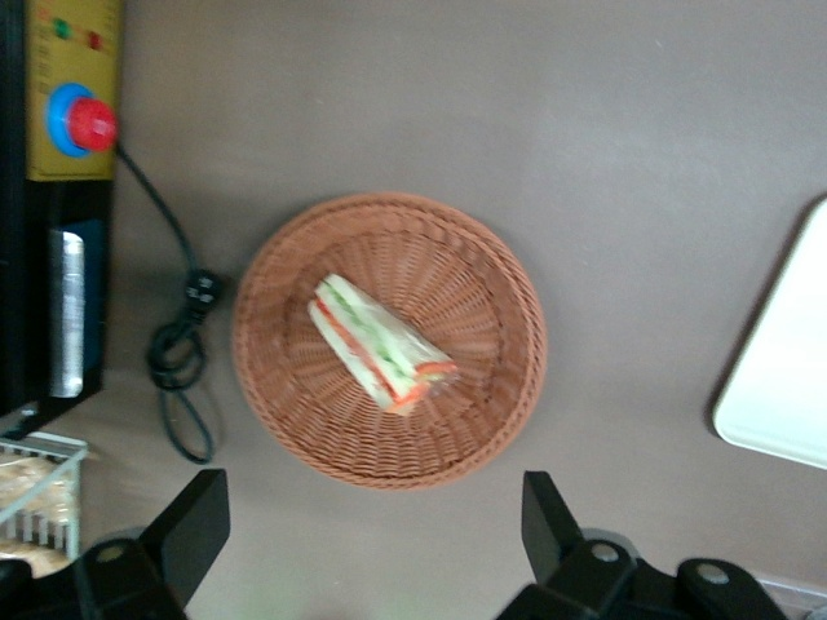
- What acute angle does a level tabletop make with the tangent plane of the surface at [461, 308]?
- 5 degrees.
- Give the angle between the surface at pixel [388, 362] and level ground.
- 43 degrees.
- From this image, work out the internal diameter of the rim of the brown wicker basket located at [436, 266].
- 28 centimetres.
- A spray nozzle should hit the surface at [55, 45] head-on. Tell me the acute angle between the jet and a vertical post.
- 89 degrees.
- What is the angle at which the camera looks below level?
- 75 degrees.
